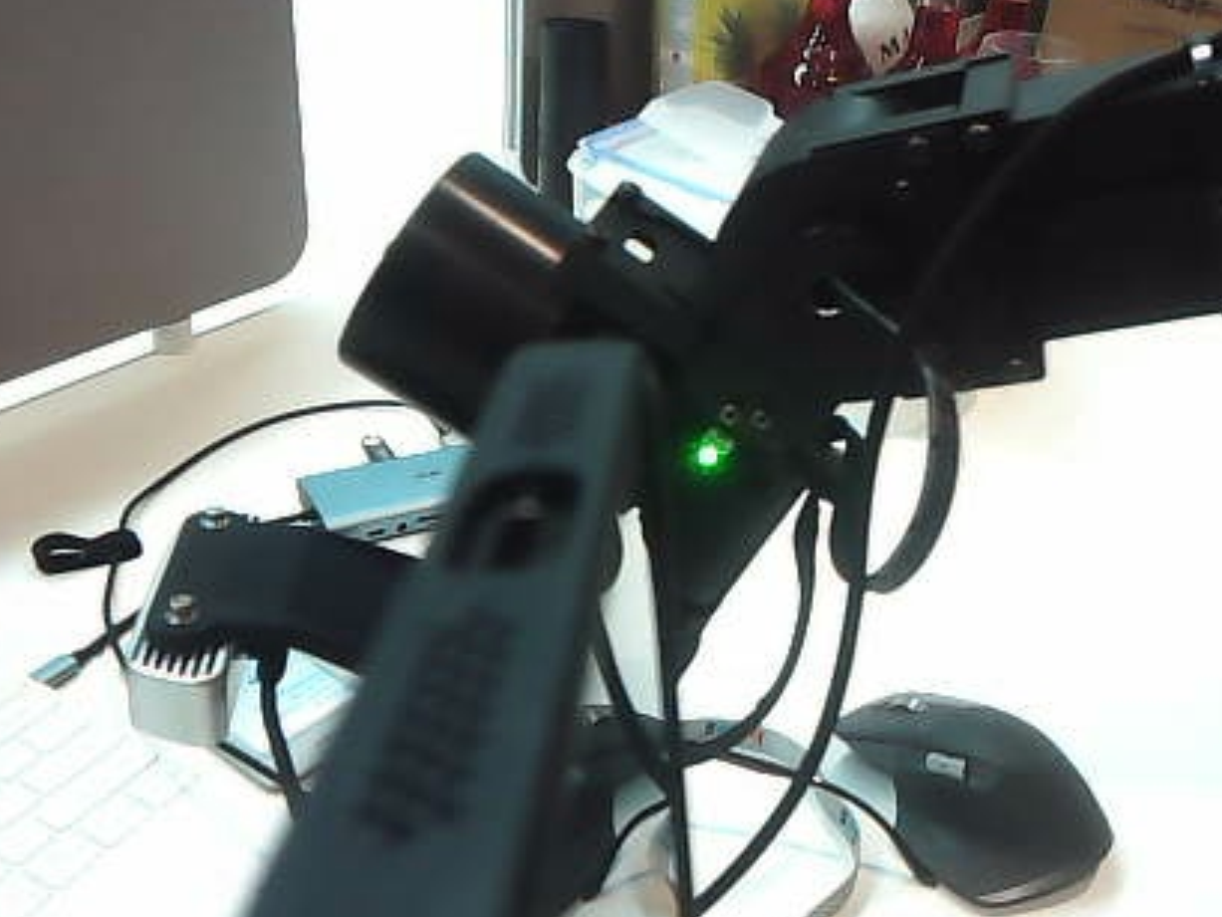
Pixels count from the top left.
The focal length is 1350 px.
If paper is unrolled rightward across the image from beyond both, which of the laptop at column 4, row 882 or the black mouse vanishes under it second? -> The black mouse.
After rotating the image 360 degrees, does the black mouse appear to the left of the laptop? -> No.
